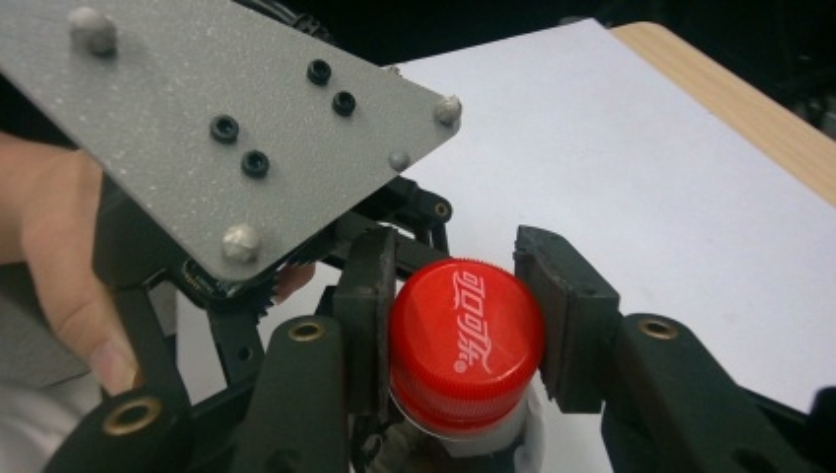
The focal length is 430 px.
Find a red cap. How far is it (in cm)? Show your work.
Position in the image: (466, 322)
Opposite edges: (467, 261), (467, 432)
Size in pixels = 432 - 261 = 171 px
Real size: about 3.2 cm
Distance from the camera = focal length * real size / size in pixels = 430 * 3.2 / 171 = 8.0 cm
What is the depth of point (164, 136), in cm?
6.8
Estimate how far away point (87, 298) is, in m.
0.113
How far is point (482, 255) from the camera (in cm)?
31.9
